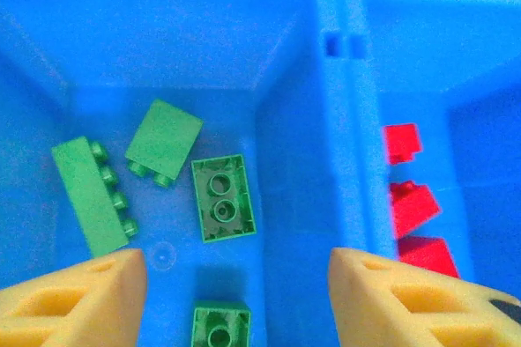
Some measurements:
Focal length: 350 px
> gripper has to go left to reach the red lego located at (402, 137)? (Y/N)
N
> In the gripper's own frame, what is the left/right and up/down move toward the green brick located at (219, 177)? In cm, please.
left by 0.9 and down by 4.3
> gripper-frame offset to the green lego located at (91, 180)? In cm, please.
left by 7.7, down by 2.9 and forward by 8.8
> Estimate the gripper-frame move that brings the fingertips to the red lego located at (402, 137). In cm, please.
right by 10.8, down by 2.5 and forward by 13.0
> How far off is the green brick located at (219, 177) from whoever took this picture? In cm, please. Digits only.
21.2
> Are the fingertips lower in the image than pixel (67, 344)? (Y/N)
N
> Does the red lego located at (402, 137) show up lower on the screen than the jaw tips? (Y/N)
N
